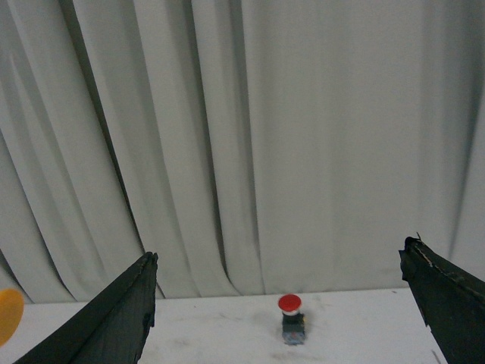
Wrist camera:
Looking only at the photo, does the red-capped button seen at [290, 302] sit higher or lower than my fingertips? lower
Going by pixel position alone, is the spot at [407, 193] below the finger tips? no
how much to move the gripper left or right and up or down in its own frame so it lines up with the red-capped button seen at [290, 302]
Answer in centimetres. right: 6.8 cm / down: 33.5 cm
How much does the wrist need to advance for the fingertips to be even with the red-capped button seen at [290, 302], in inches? 9.8 in
